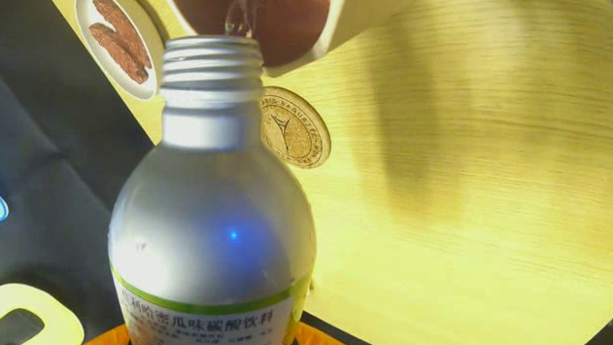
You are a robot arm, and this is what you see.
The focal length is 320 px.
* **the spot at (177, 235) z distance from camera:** 0.068 m
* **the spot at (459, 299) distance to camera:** 0.311 m
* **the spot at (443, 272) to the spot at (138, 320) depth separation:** 0.236 m
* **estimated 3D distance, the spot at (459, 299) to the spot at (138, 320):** 0.351 m
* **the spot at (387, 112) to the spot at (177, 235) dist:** 0.222 m
